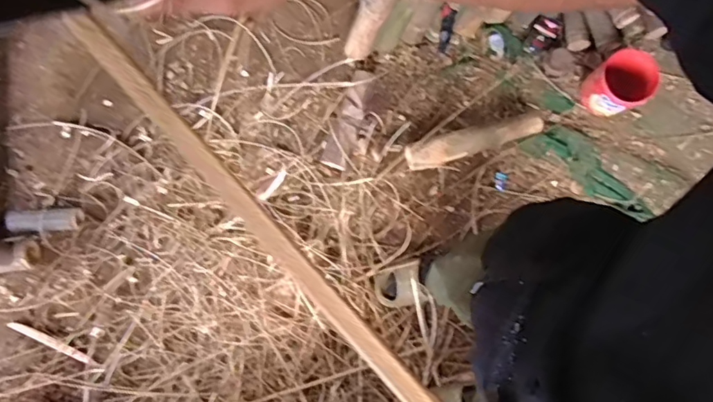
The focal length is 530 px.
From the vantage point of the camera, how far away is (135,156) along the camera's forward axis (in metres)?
1.476

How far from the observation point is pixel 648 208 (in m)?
1.401

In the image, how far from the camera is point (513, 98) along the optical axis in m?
1.499

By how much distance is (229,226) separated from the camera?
54.52 inches

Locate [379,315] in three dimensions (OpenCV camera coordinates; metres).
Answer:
(0.059, 0.293, 1.355)

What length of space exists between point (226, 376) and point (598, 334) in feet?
3.736

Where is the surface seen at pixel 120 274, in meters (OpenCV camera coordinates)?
(-0.623, 0.193, 1.403)

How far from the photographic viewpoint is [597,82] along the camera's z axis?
1381mm

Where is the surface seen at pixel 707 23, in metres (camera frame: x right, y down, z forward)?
(0.201, -0.102, 0.304)

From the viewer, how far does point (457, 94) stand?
4.865ft

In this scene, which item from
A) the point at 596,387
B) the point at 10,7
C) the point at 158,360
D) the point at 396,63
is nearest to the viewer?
the point at 10,7

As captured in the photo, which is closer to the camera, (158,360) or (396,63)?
(158,360)

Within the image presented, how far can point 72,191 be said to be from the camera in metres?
1.446

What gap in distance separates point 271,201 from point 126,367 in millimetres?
559

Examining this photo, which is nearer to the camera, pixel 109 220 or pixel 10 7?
pixel 10 7

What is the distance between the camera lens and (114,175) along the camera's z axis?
4.791 ft

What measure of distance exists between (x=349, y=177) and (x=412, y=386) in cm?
113.1

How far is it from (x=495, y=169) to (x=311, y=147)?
0.509 m

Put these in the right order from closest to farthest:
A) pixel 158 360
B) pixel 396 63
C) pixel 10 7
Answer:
pixel 10 7 < pixel 158 360 < pixel 396 63

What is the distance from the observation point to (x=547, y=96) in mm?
1500

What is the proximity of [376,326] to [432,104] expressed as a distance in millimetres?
627

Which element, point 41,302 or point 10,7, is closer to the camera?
point 10,7

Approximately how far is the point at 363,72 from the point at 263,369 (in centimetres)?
82.2
